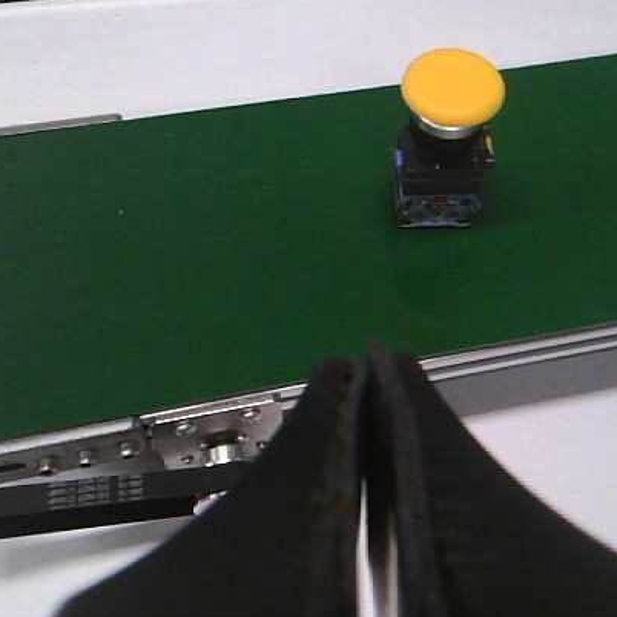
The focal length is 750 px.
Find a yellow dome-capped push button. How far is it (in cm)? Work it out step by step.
Pixel: (450, 86)
Edges: (402, 87), (504, 87)
Apparent size = 504 - 402 = 102 px
Real size ~ 3.6 cm
Depth = focal length * real size / apparent size = 750 * 3.6 / 102 = 26.5 cm
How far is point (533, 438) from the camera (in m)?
0.346
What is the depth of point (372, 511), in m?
0.113
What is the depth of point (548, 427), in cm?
34.9
